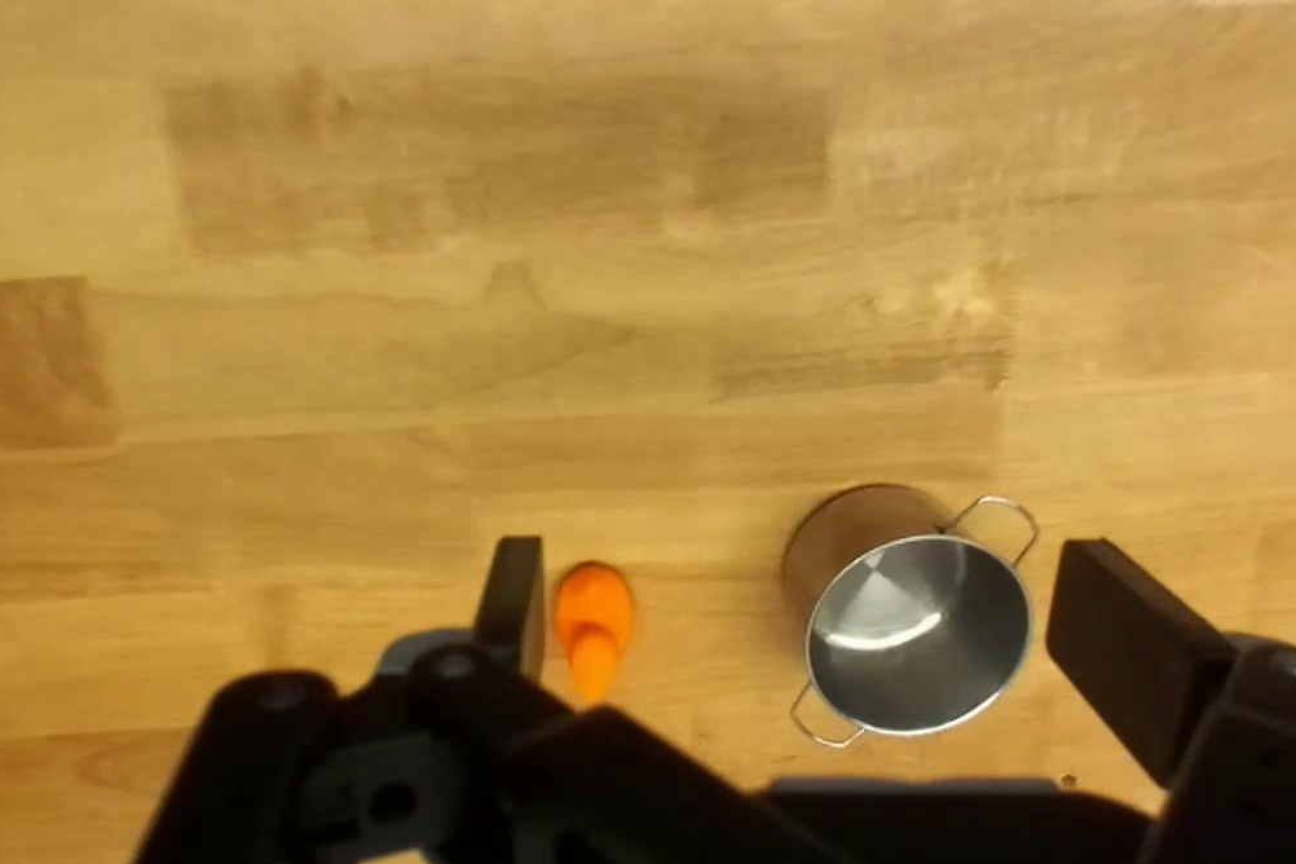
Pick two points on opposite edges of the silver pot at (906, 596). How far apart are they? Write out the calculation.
Actual size ≈ 10.8 cm
Edges: (907, 488), (921, 734)
Size in the image = √((921 - 907)² + (734 - 488)²) = 246 px
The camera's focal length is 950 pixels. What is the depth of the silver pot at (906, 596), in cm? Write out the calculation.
Depth = focal length × actual size / size in the image = 950 × 10.8 / 246 = 41.7 cm
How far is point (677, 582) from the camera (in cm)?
45.5
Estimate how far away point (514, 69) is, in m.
0.378
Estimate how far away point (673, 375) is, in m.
0.420
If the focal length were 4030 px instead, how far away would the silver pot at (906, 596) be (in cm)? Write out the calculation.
Depth = focal length × actual size / size in the image = 4030 × 10.8 / 246 = 176.9 cm
